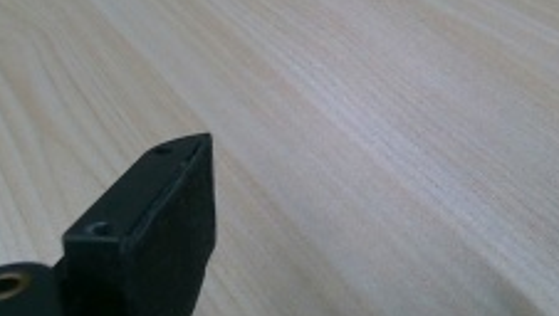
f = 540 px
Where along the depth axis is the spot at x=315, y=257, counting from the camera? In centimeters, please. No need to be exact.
I'd estimate 13 centimeters.
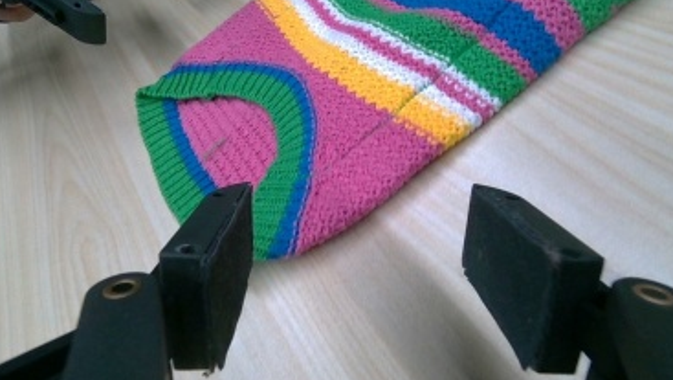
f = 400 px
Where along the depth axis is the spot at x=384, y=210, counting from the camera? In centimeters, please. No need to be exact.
I'd estimate 16 centimeters.
